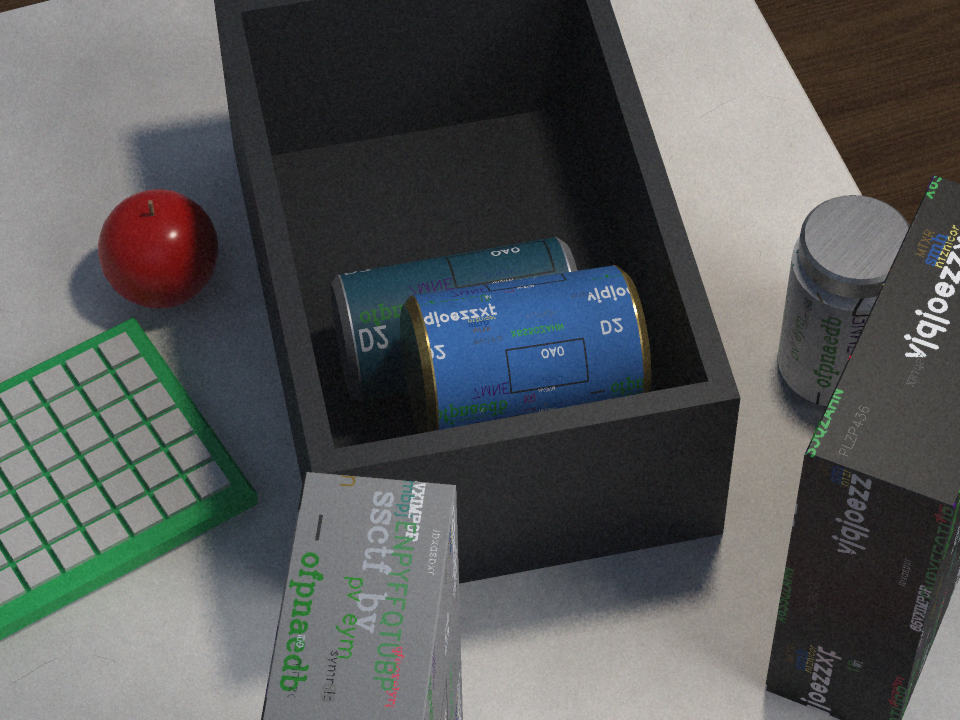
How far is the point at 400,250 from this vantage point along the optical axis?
1403mm

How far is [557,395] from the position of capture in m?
1.24

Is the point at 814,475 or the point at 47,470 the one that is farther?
the point at 47,470

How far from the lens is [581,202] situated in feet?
4.66

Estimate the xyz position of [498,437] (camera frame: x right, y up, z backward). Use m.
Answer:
(0.008, -0.035, -1.192)

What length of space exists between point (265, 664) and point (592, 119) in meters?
0.35

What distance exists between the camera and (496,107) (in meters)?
1.45

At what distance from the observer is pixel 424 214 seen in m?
1.42

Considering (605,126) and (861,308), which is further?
(605,126)

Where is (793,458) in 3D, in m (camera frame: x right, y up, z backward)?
(0.159, -0.050, -1.327)

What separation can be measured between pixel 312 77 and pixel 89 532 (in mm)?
281

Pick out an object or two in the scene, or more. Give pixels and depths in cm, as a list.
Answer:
- can (523, 347): 123.4 cm

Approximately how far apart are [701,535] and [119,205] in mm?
348

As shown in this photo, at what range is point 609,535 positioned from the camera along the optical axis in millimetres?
1279

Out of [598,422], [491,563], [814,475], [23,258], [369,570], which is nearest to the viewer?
[369,570]

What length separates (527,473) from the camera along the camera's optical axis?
121.8cm

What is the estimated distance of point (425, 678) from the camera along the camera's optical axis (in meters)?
0.95

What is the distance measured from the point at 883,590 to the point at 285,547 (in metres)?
0.32
